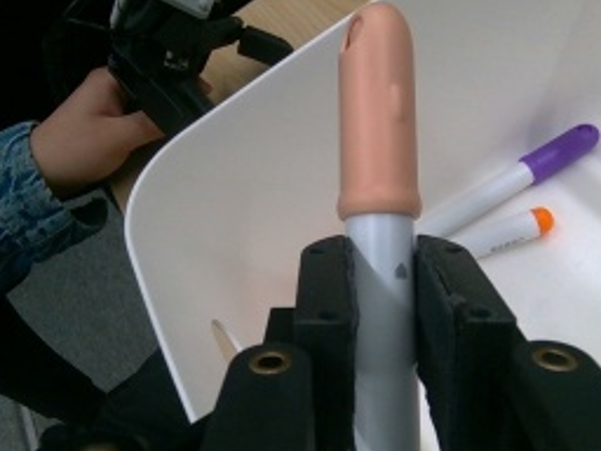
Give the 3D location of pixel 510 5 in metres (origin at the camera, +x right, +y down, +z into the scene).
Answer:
(0.093, -0.097, 0.221)

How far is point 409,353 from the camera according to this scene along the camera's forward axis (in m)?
0.090

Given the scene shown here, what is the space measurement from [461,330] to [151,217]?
14.1 centimetres

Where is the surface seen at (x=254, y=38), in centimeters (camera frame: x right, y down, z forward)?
(-3.4, -14.3, 39.9)

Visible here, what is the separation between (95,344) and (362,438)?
110.9cm

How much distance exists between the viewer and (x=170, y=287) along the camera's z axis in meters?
0.178

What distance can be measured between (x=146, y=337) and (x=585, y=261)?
0.943 meters

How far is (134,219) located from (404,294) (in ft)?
0.381

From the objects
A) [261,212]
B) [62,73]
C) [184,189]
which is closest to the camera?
[184,189]

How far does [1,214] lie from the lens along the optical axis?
349 millimetres

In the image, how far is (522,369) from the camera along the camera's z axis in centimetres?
6.4

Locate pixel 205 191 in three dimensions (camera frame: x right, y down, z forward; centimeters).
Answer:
(-3.7, -1.3, 20.6)

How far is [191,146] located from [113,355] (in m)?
0.971

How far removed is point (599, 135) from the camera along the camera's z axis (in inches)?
10.81

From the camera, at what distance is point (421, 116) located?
0.243 m

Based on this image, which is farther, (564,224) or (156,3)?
(156,3)

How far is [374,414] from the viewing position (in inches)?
3.43

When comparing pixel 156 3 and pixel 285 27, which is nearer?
pixel 156 3

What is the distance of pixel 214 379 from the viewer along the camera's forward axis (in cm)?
16.1

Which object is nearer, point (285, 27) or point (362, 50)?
point (362, 50)

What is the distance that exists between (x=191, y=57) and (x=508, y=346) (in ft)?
1.055

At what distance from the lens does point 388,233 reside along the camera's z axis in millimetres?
93

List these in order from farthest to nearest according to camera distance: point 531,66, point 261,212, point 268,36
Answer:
point 268,36, point 531,66, point 261,212
